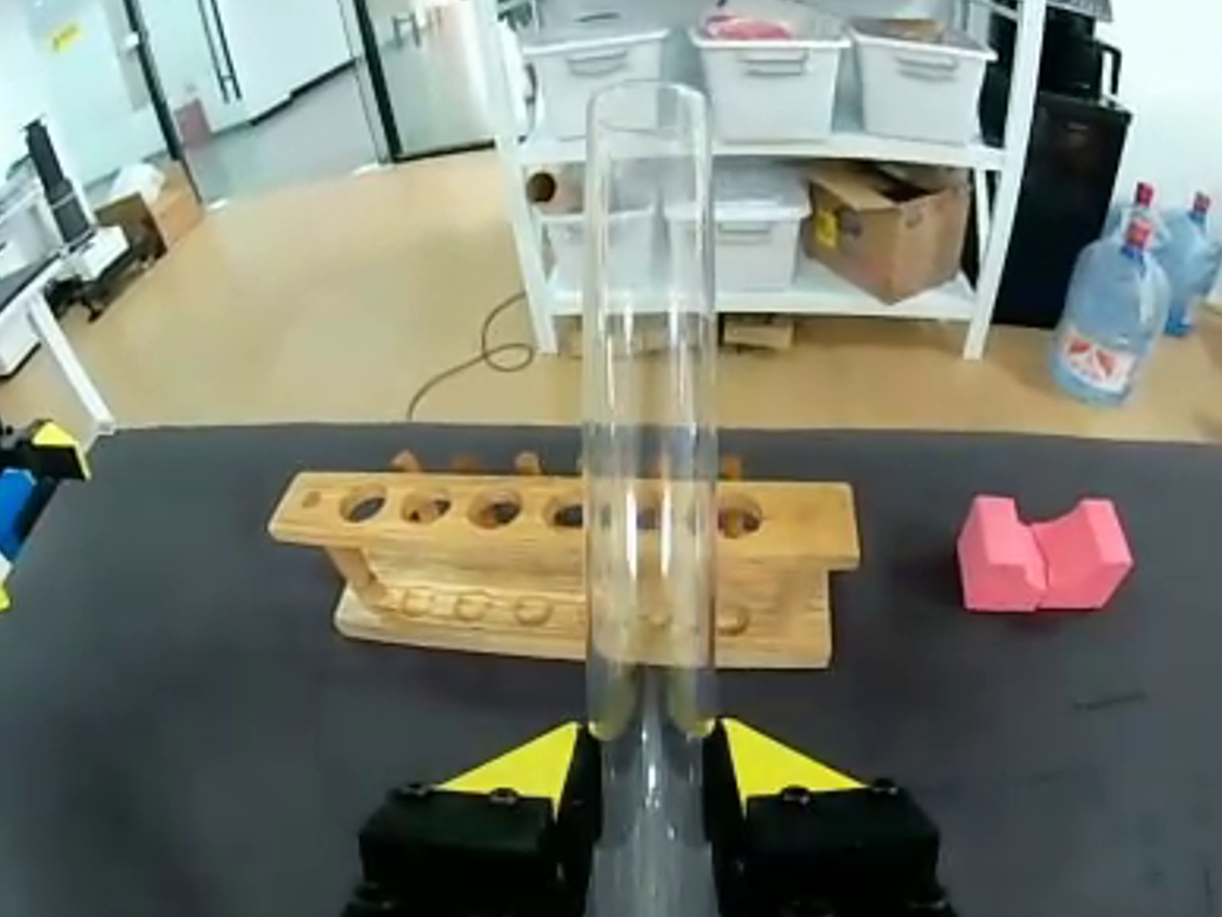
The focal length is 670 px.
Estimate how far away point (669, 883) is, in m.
0.09
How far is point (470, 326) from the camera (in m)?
1.88
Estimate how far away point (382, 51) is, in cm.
263.4
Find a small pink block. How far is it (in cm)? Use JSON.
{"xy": [996, 549], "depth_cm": 28.0}
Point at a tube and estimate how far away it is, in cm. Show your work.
Position in the image: (653, 322)
Endpoints: (587, 594), (713, 594)
Span in the image = 713 - 587 = 126 px
True span: about 2.0 cm
Distance from the camera = focal length * true span / span in the image = 670 * 2.0 / 126 = 10.6 cm
